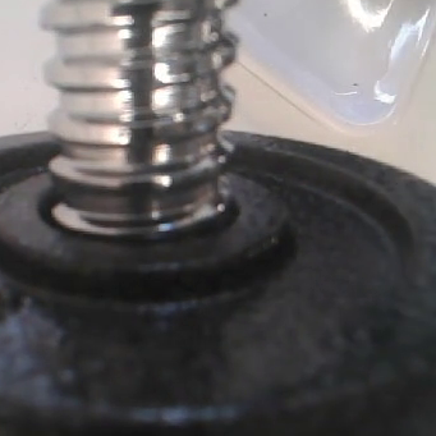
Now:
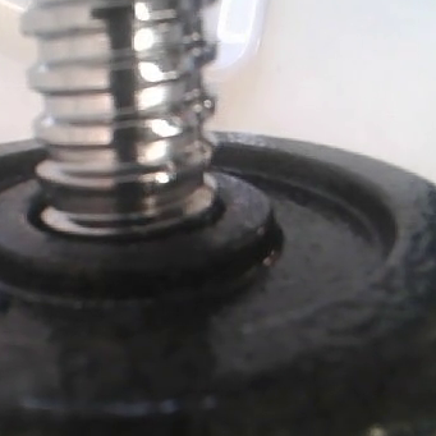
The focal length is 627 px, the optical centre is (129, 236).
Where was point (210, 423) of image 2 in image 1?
on the gripper
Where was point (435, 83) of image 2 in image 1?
out of view
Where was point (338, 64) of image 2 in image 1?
out of view
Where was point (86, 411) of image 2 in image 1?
on the gripper
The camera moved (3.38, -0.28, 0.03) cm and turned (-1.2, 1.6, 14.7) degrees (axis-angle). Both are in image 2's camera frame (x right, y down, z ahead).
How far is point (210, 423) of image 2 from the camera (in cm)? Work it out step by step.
Match in image 1: it moves with the camera, so can't triangulate
Depth ≈ 5.7 cm
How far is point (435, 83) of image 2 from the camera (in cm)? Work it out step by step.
Match in image 1: out of view, so can't triangulate
Depth ≈ 29.6 cm
